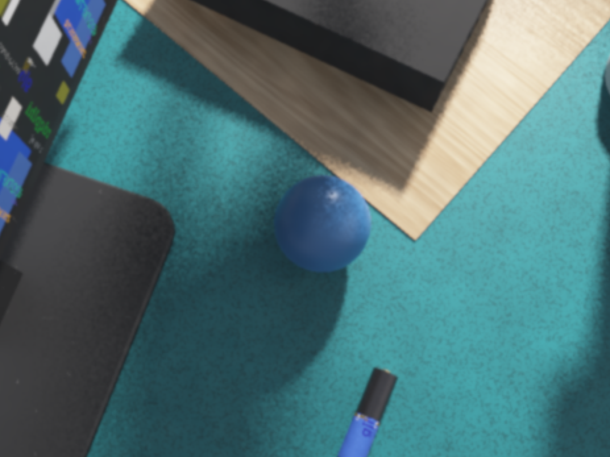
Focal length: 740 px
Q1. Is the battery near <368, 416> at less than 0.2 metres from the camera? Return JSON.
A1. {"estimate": false}

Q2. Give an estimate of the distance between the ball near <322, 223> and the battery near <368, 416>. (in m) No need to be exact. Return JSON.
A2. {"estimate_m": 0.13}

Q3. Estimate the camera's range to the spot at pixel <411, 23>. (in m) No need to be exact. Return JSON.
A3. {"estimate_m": 0.53}

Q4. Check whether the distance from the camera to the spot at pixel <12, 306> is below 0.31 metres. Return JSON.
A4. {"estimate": false}

